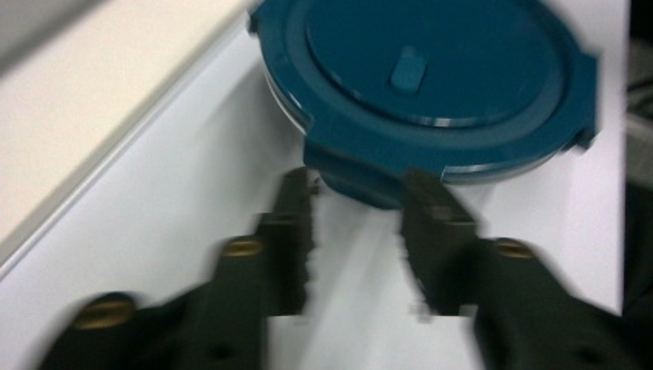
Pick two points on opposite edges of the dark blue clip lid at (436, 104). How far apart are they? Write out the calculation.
Physical size ~ 12.2 cm
Endpoints: (281, 104), (596, 104)
Size in pixels = 596 - 281 = 315 px
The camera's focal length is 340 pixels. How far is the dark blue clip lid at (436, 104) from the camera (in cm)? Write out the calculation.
Depth = focal length * physical size / size in pixels = 340 * 12.2 / 315 = 13.2 cm
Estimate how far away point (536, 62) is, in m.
0.137
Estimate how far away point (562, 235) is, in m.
0.175
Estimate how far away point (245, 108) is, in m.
0.205
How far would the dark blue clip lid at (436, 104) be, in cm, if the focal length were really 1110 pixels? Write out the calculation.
Depth = focal length * physical size / size in pixels = 1110 * 12.2 / 315 = 43.0 cm
